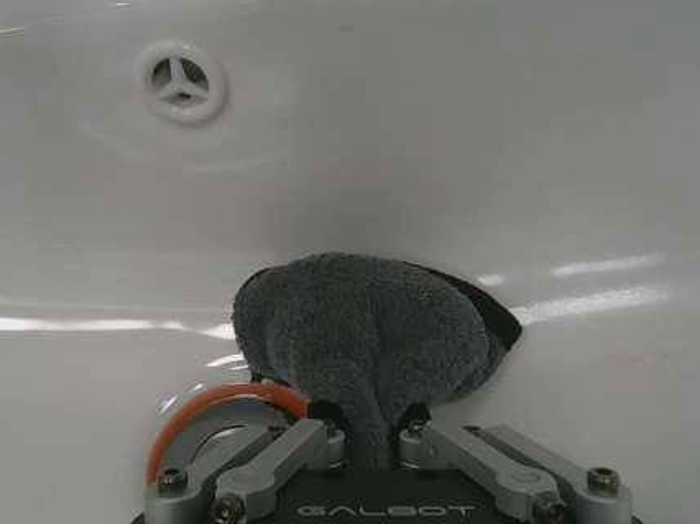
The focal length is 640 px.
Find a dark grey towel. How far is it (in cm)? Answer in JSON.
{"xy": [375, 335], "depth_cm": 17.7}
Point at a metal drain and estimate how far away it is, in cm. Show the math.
Pixel: (181, 79)
Edges: (140, 82), (224, 82)
Size in pixels = 224 - 140 = 84 px
Real size: about 2.8 cm
Distance = focal length * real size / size in pixels = 640 * 2.8 / 84 = 21.3 cm
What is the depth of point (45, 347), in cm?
26.2
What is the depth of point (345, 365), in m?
0.171
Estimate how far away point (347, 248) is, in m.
0.238
